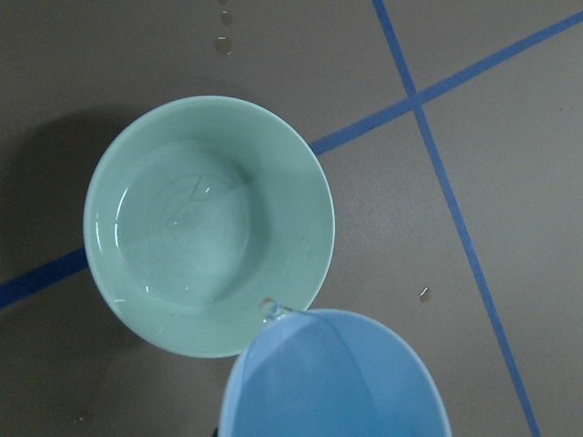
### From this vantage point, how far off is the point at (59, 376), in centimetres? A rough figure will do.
20 cm.

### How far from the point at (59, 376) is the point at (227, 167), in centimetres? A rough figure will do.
13 cm.

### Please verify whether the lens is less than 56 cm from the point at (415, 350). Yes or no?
Yes.

